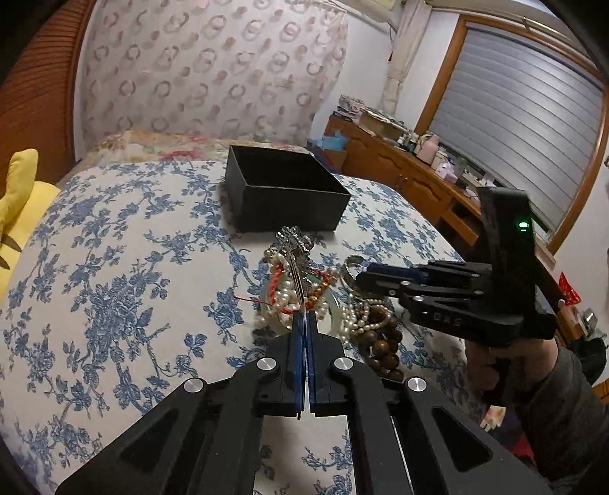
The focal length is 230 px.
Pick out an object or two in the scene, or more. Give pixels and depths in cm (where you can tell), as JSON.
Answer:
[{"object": "wooden dresser", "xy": [418, 183], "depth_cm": 135.4}, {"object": "silver hairpin", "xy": [295, 263], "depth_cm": 13.3}, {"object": "yellow plush", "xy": [19, 190]}]

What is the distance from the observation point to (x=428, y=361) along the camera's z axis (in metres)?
0.193

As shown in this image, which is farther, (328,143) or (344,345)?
(328,143)

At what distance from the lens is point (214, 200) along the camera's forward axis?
0.276 meters

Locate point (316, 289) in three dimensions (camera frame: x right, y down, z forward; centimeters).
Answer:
(1.0, 2.6, 19.9)

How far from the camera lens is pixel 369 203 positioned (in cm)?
41.6

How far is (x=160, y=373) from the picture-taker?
0.395 feet

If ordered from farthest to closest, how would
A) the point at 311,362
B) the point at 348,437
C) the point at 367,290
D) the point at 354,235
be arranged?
the point at 354,235, the point at 367,290, the point at 348,437, the point at 311,362

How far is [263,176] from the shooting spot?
332 mm

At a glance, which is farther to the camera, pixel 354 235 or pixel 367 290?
pixel 354 235

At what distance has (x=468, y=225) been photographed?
1.110m

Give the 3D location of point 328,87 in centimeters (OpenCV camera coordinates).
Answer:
(22.6, -162.2, 177.3)

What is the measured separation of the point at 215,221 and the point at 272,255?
0.266ft

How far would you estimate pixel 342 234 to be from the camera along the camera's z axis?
306 millimetres

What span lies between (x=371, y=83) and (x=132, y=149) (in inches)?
89.82

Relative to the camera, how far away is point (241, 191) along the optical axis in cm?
22.1

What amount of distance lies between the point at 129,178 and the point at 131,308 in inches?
9.03

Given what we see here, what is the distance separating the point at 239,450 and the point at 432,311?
13.5 cm
